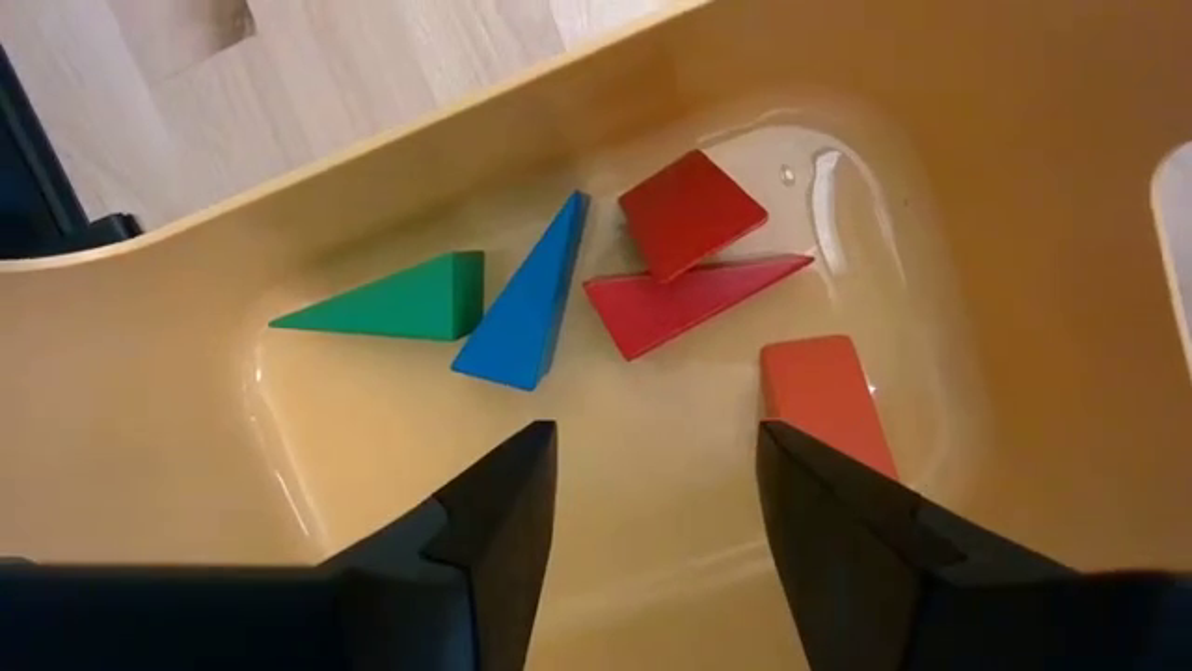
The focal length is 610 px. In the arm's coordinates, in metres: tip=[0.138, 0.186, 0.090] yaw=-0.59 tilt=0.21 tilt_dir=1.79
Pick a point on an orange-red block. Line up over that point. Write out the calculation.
Orange-red block: at (827, 403)
Spot straight below the gripper: (677, 334)
Gap right in the image ~ 0.043 m
Gap up in the image ~ -0.012 m
Image right, in the arm's axes = (cos(yaw), sin(yaw)) = (cos(-0.59), sin(-0.59)) = (0.831, -0.556)
Image up, in the arm's axes = (-sin(yaw), cos(yaw)) = (0.556, 0.831)
Move = gap right * image right + gap up * image up = 0.043 * (0.831, -0.556) + (-0.012) * (0.556, 0.831) = (0.029, -0.034) m
New position = tip + move = (0.138, 0.186) + (0.029, -0.034) = (0.167, 0.152) m
Distance to move = sqrt(0.029**2 + (-0.034)**2) = 0.045 m
Lined up to begin with (within 0.02 m)? 0.045 >= 0.02, so no
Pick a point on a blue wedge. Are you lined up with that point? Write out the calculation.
Blue wedge: at (526, 297)
Spot straight below the gripper: (677, 334)
Gap right in the image ~ -0.043 m
Gap up in the image ~ 0.016 m
Image right, in the arm's axes = (cos(yaw), sin(yaw)) = (cos(-0.59), sin(-0.59)) = (0.831, -0.556)
Image up, in the arm's axes = (-sin(yaw), cos(yaw)) = (0.556, 0.831)
Move = gap right * image right + gap up * image up = -0.043 * (0.831, -0.556) + 0.016 * (0.556, 0.831) = (-0.027, 0.037) m
New position = tip + move = (0.138, 0.186) + (-0.027, 0.037) = (0.111, 0.223) m
Distance to move = sqrt((-0.027)**2 + 0.037**2) = 0.046 m
Lined up (within 0.02 m)? 0.046 >= 0.02, so no
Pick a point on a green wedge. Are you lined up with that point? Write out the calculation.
Green wedge: at (388, 297)
Spot straight below the gripper: (677, 334)
Gap right in the image ~ -0.088 m
Gap up in the image ~ 0.015 m
Image right, in the arm's axes = (cos(yaw), sin(yaw)) = (cos(-0.59), sin(-0.59)) = (0.831, -0.556)
Image up, in the arm's axes = (-sin(yaw), cos(yaw)) = (0.556, 0.831)
Move = gap right * image right + gap up * image up = -0.088 * (0.831, -0.556) + 0.015 * (0.556, 0.831) = (-0.065, 0.061) m
New position = tip + move = (0.138, 0.186) + (-0.065, 0.061) = (0.073, 0.247) m
Distance to move = sqrt((-0.065)**2 + 0.061**2) = 0.089 m
Lined up (within 0.02 m)? 0.089 >= 0.02, so no
